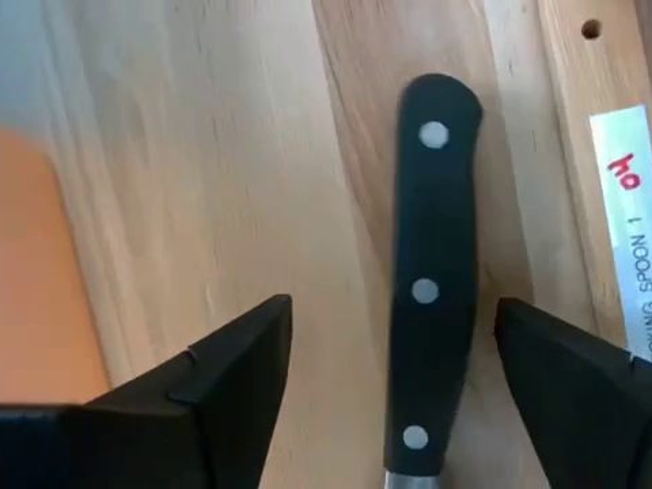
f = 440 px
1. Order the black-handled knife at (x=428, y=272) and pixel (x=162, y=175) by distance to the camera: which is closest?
the black-handled knife at (x=428, y=272)
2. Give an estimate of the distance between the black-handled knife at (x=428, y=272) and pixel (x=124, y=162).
They're about 3.9 in apart.
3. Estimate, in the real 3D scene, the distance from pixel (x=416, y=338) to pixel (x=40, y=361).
About 3.9 in apart.
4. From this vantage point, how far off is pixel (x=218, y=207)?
I'd say 5.2 in.
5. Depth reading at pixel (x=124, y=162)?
Its depth is about 5.5 in.
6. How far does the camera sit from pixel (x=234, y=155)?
Around 5.1 in.
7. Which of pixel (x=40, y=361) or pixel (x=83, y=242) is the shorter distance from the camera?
I'd say pixel (x=40, y=361).
